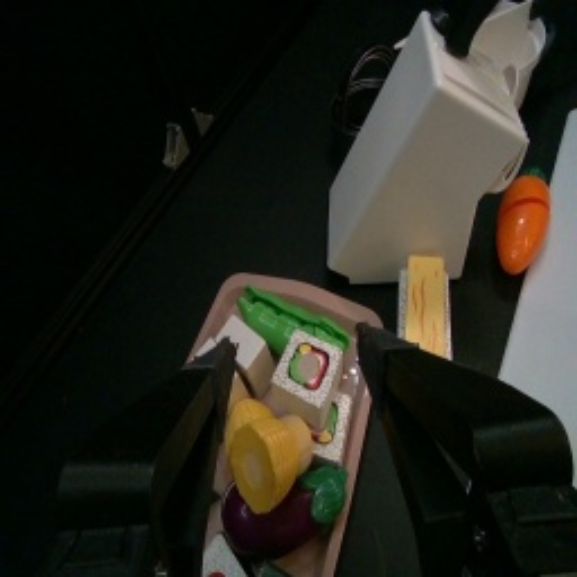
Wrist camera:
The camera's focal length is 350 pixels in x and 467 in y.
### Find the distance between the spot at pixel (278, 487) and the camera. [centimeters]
Somewhere near 15.5 cm.

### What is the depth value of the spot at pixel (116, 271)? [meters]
Around 0.294 m.

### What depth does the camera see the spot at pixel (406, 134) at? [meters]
Approximately 0.166 m.

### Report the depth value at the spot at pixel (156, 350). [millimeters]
I'd say 257 mm.

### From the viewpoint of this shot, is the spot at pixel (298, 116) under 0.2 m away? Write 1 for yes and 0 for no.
0

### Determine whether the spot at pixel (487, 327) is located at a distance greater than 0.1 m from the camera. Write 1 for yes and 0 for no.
1

